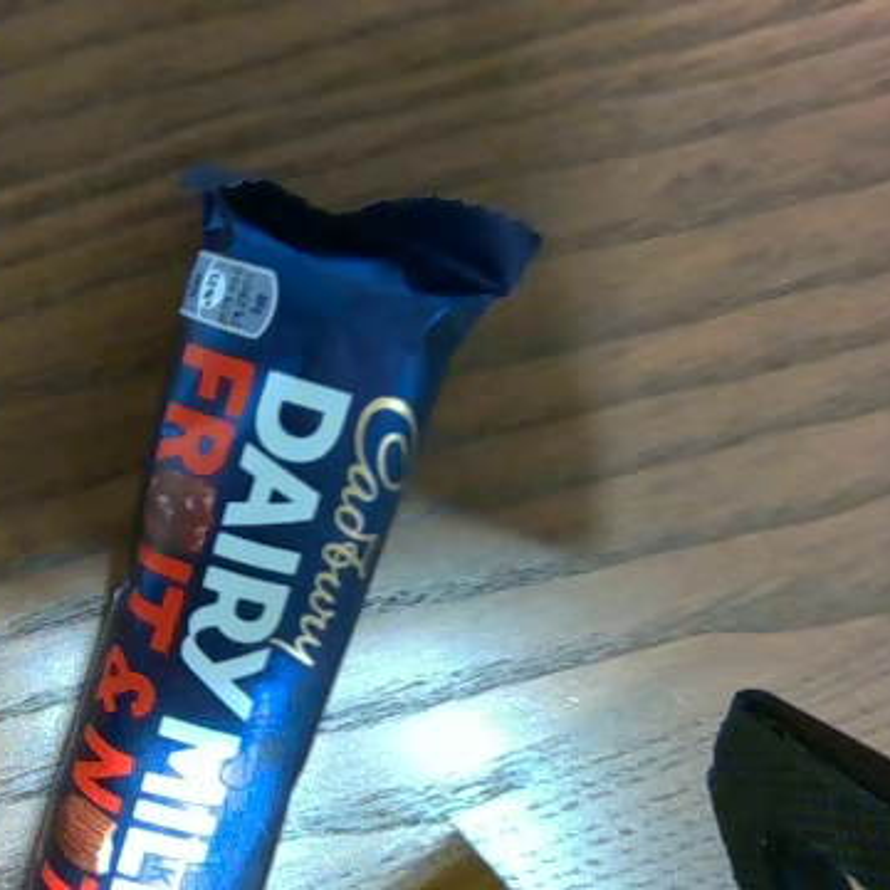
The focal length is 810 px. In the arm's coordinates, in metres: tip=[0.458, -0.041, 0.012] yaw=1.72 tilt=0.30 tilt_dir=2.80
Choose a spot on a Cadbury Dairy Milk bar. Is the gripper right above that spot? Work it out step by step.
Cadbury Dairy Milk bar: at (334, 297)
Where the gripper would land: (317, 719)
Offset right in the picture ≈ 0.001 m
Offset up in the picture ≈ 0.050 m
Picture right, in the arm's axes = (cos(yaw), sin(yaw)) = (cos(1.72), sin(1.72)) = (-0.149, 0.989)
Picture up, in the arm's axes = (-sin(yaw), cos(yaw)) = (-0.989, -0.149)
Move = offset right × picture right + offset up × picture up = 0.001 × (-0.149, 0.989) + 0.050 × (-0.989, -0.149) = (-0.050, -0.006) m
Goal = tip + move = (0.458, -0.041) + (-0.050, -0.006) = (0.408, -0.047) m
Distance to move = √((-0.050)² + (-0.006)²) = 0.050 m
Lined up (within 0.02 m)? 0.050 ≥ 0.02, so no
